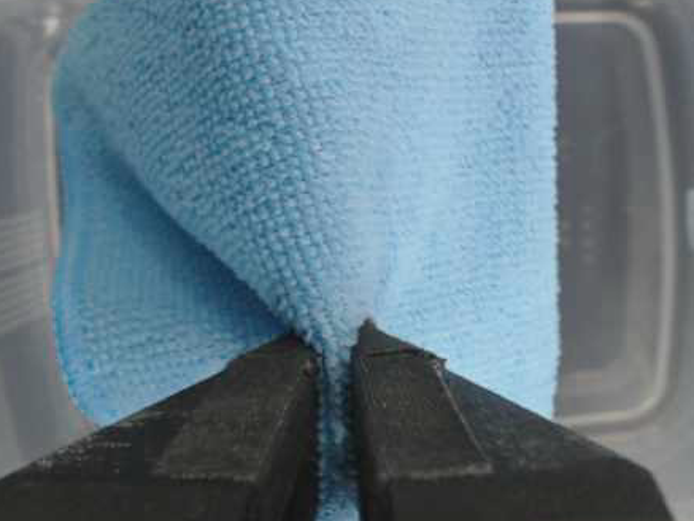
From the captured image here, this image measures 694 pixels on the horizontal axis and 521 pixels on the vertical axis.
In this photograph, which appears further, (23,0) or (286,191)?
(23,0)

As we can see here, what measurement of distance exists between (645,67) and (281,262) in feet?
0.558

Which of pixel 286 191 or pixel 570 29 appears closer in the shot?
pixel 286 191

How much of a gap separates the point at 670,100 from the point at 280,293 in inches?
6.73

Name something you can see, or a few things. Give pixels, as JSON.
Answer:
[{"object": "blue towel", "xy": [326, 150]}]

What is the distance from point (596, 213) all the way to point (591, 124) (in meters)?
0.025

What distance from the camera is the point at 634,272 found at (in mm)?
290

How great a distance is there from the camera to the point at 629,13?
281 mm

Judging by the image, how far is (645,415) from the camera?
0.956ft

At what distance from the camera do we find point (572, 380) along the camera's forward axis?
29.5 centimetres

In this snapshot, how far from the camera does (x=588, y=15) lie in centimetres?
28.4

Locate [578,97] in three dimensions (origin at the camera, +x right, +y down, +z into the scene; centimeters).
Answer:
(6.6, -4.6, 28.8)

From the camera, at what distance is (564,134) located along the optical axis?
0.948 ft

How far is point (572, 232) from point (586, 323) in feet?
0.088

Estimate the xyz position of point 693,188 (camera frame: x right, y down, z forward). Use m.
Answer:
(0.095, -0.020, 0.278)

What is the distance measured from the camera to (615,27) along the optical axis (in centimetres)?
28.3

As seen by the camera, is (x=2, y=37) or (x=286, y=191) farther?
(x=2, y=37)

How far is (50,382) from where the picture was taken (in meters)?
0.295
